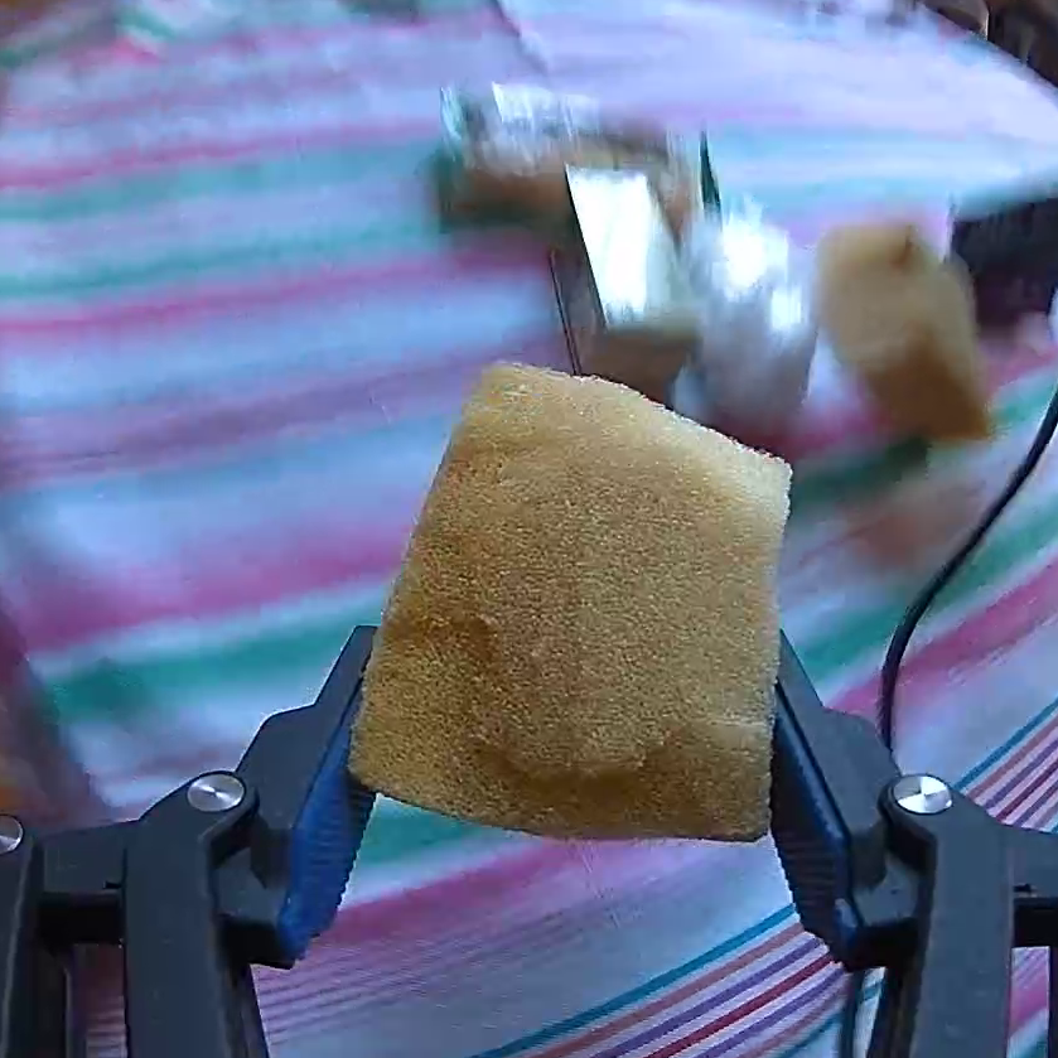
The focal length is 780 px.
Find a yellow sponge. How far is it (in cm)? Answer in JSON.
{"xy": [571, 668], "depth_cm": 9.3}
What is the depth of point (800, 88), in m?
0.425
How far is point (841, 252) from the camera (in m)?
0.238
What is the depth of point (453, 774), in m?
0.086
